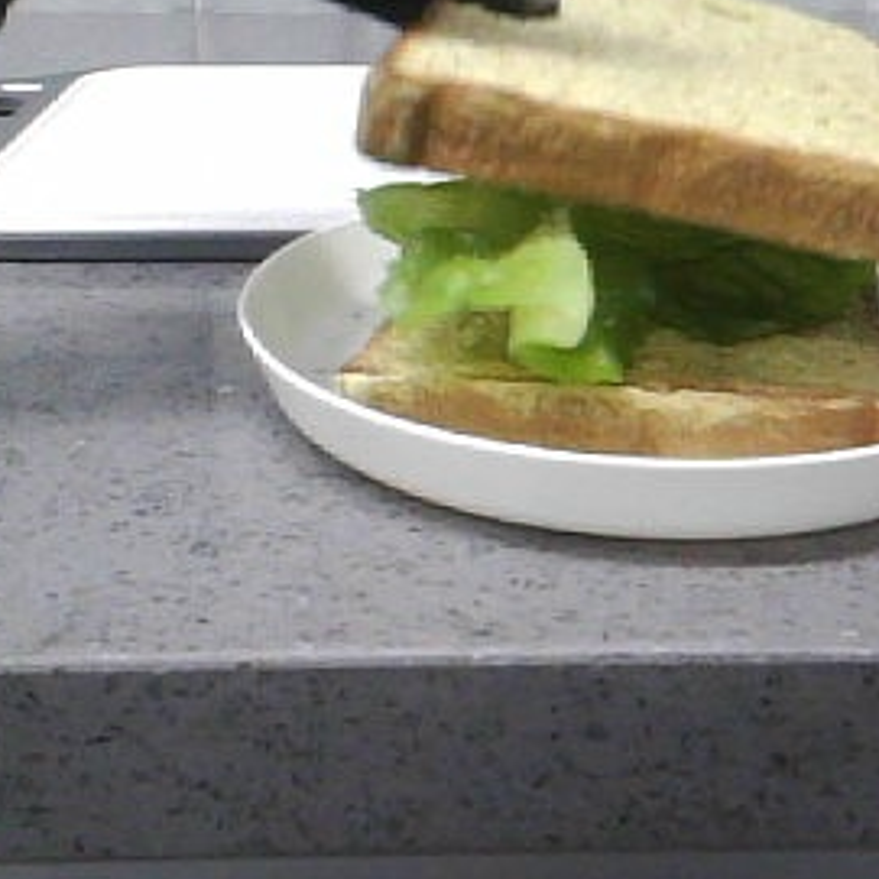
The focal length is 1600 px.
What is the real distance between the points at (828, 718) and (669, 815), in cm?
3.2
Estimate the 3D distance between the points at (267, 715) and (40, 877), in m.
0.068
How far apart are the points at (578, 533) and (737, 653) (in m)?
0.040
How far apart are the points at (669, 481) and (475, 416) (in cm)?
5.0
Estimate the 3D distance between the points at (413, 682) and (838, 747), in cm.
7.3
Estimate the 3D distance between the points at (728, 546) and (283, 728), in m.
0.086
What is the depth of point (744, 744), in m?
0.267
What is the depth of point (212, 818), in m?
0.271
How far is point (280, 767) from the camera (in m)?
0.267
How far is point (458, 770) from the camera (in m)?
0.269
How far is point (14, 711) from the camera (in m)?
0.262
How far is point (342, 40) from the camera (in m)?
0.853
